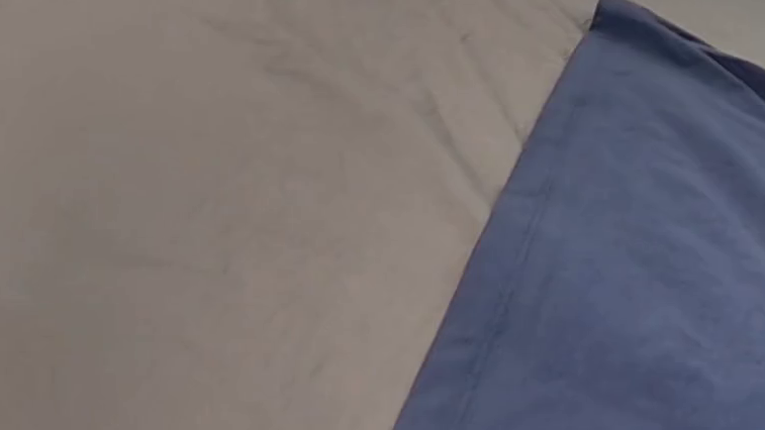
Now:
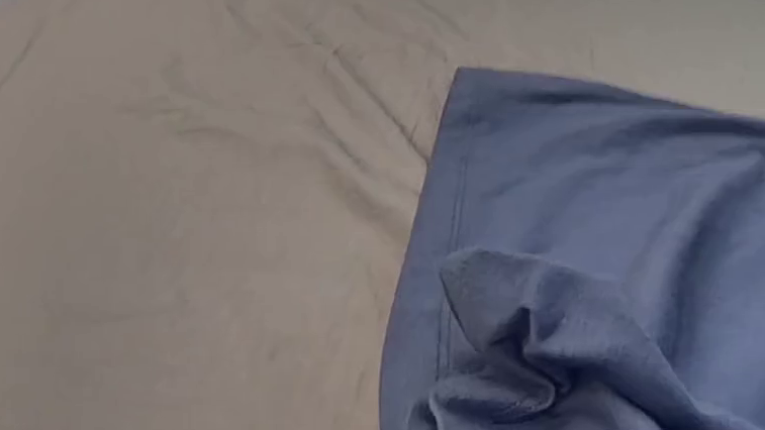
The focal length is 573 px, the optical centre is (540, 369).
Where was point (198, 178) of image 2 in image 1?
[280, 124]
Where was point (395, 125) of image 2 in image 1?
[511, 130]
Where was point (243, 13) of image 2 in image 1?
out of view
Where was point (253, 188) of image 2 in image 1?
[338, 153]
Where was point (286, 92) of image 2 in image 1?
[398, 59]
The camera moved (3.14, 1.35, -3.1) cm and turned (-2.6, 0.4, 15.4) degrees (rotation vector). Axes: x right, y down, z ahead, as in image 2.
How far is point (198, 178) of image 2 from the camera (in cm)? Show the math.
Same point in image 1: (280, 124)
Lens distortion: too large to triangulate
Depth ≈ 26.6 cm
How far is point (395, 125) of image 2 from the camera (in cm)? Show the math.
Same point in image 1: (511, 130)
Lens distortion: too large to triangulate
Depth ≈ 30.3 cm
